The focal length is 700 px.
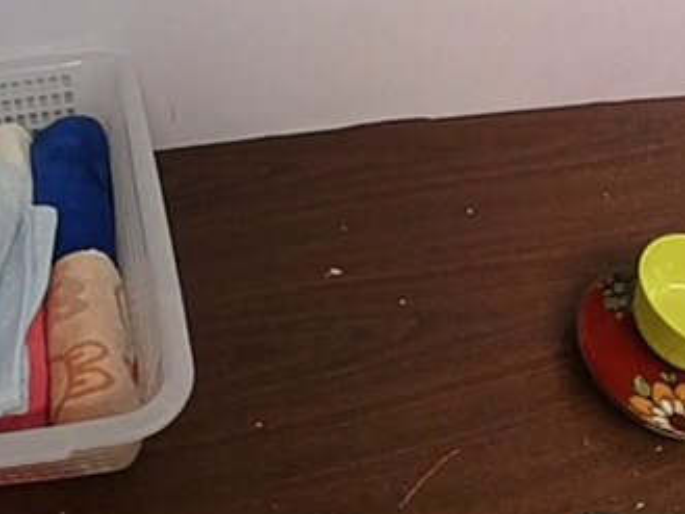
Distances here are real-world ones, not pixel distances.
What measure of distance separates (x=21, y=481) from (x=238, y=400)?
14.3 cm

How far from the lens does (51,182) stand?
18.30 inches

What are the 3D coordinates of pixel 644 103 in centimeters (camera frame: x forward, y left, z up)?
(75.5, -35.4, 17.2)

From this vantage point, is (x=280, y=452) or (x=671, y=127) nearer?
(x=280, y=452)

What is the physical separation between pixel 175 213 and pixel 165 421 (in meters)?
0.272

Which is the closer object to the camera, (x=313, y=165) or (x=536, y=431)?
(x=536, y=431)

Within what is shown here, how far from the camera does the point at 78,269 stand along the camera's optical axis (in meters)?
0.409

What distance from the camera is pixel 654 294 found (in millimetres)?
497

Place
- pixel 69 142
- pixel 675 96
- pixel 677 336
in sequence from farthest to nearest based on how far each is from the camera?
pixel 675 96 → pixel 69 142 → pixel 677 336

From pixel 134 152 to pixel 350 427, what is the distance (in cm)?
22.2

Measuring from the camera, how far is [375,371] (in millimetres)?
460

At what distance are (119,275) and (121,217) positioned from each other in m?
0.046

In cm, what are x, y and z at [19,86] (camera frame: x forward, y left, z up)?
(50.1, 25.4, 13.3)

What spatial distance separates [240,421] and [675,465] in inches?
11.36

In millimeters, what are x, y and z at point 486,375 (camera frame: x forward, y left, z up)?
(466, -98, -80)

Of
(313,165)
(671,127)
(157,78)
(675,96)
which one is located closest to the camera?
(157,78)

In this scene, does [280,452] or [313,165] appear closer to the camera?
[280,452]

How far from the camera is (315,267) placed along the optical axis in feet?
1.709

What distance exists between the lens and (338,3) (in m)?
0.564

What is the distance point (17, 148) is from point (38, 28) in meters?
0.100

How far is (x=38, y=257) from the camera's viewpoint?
1.284 feet

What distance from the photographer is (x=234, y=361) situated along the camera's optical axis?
45.3cm

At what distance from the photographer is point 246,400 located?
43.3 centimetres
